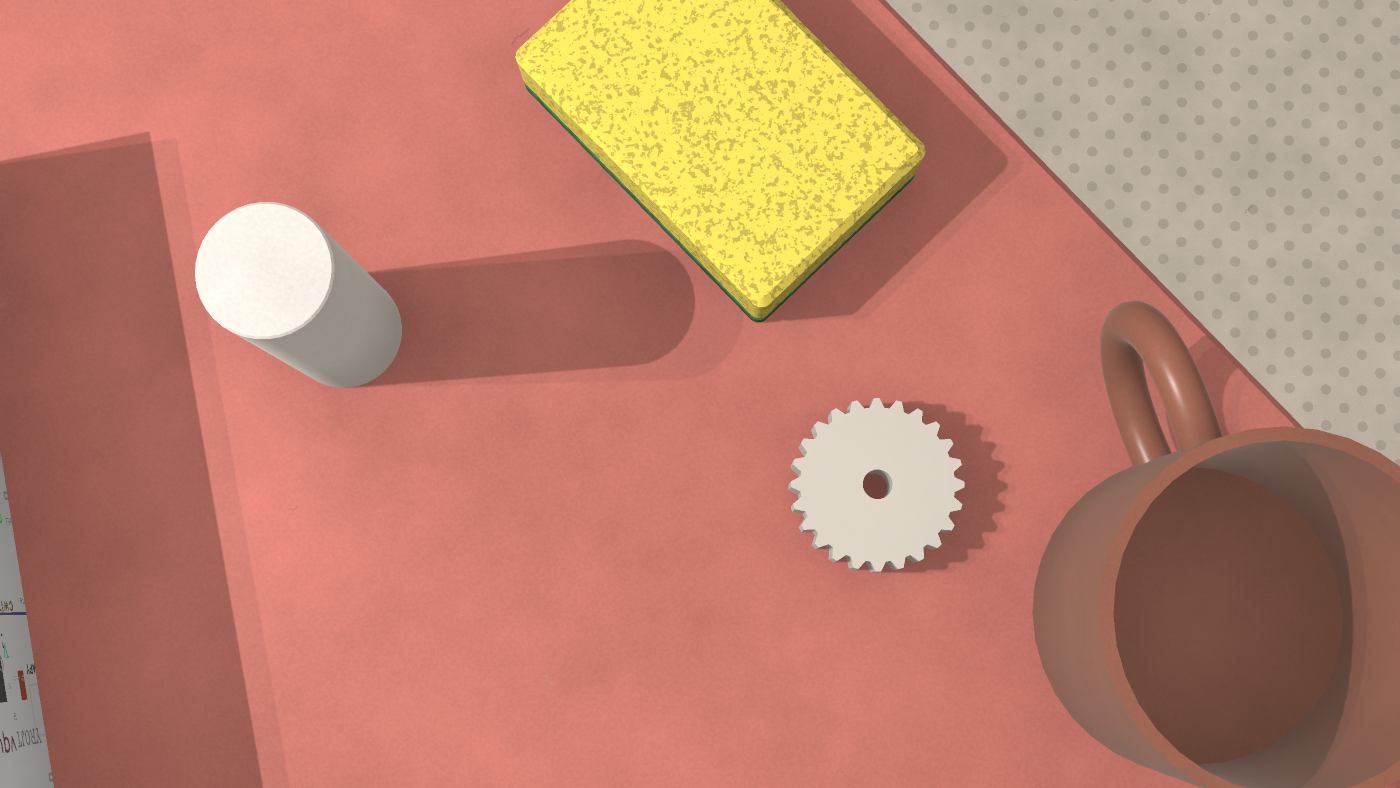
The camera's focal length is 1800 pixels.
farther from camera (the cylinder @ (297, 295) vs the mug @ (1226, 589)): The mug.
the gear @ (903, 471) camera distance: 18 inches.
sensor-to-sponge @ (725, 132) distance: 17 inches.
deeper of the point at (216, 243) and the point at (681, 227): The point at (681, 227).
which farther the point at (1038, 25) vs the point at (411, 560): The point at (1038, 25).
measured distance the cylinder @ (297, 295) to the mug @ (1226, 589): 9 inches.
